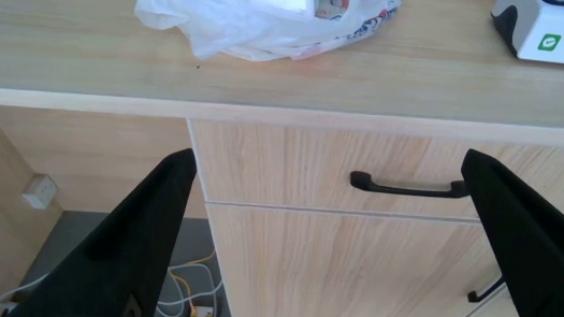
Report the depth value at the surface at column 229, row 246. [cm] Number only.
46.9
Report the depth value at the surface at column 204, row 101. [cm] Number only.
29.7
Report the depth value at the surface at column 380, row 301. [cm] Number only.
58.3
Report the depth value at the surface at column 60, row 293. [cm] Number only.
6.9
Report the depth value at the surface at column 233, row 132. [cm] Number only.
31.1
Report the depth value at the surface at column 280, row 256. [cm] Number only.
48.3
